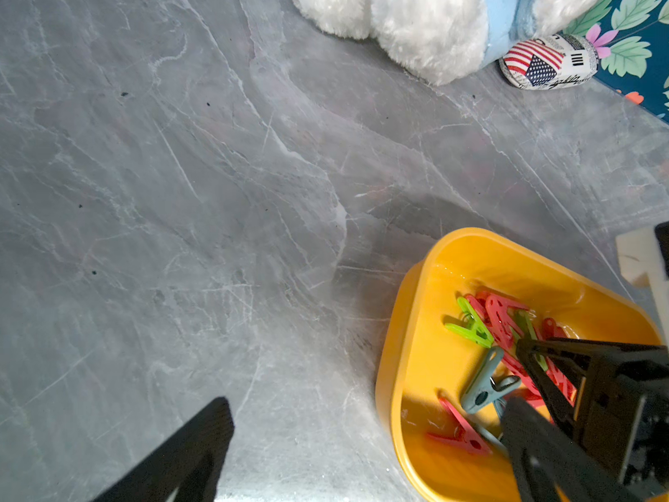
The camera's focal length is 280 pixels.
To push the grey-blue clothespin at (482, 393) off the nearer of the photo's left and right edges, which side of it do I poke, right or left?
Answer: left
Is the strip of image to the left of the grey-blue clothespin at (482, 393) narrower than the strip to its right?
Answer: no
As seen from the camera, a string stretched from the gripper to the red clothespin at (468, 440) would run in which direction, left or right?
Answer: right
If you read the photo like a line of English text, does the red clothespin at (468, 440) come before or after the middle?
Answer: after
